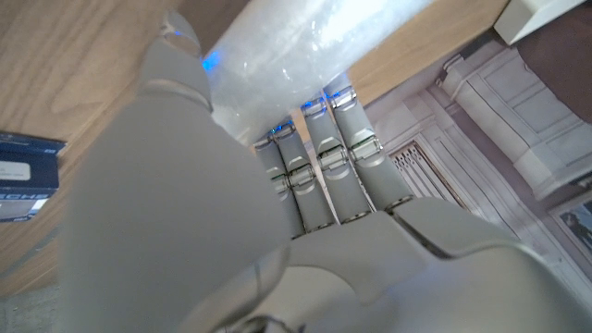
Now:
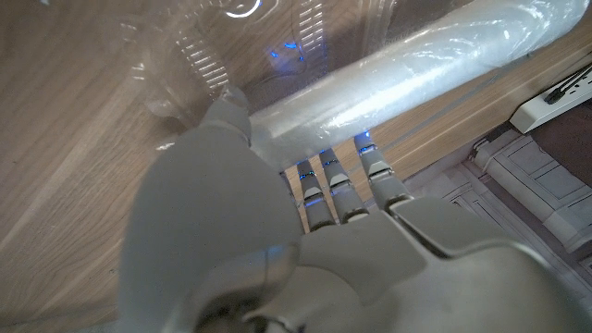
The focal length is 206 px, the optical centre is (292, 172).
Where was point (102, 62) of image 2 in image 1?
out of view
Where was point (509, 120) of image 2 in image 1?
[493, 26]
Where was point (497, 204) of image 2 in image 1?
[462, 142]
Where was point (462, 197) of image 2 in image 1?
[422, 134]
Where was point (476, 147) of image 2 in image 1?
[447, 67]
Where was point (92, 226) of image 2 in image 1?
out of view
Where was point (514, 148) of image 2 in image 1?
[494, 66]
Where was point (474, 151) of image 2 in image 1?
[444, 72]
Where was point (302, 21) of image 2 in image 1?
out of view
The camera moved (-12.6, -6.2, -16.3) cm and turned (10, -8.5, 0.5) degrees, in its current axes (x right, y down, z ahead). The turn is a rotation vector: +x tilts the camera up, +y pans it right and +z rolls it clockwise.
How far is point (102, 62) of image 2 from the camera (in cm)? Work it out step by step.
In image 1: out of view, so can't triangulate
Estimated depth ≈ 12.7 cm
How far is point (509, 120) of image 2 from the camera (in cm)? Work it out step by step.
In image 1: (493, 26)
Lens distortion: small, but non-square pixels can throw off triangulation
Estimated depth ≈ 51.1 cm
